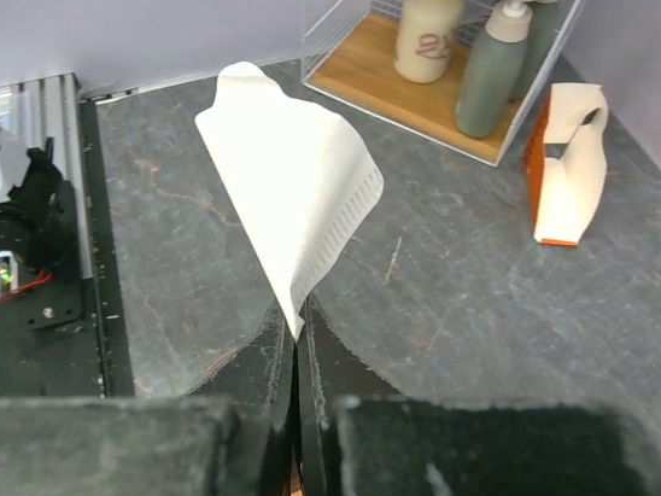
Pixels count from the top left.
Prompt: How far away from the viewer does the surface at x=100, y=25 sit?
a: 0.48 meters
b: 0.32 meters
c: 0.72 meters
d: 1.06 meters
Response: c: 0.72 meters

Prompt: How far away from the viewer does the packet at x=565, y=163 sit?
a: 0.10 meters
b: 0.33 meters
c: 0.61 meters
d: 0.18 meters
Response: c: 0.61 meters

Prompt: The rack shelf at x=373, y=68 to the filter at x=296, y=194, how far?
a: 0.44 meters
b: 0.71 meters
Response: b: 0.71 meters

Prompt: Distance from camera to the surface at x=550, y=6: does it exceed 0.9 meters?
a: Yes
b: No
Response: b: No

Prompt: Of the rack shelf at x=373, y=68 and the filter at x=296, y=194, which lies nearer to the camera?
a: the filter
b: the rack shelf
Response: a: the filter

